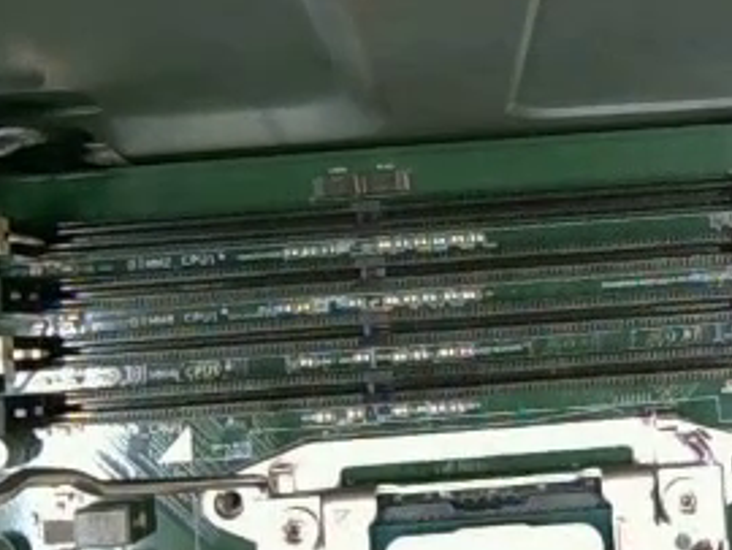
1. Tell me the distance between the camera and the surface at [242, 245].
19.9 cm
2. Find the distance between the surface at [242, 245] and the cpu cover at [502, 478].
6.3 cm
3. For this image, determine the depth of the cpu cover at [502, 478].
19.1 cm
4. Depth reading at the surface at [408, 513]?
19.0 cm
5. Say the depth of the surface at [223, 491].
19.7 cm
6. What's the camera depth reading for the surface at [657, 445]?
19.0 cm
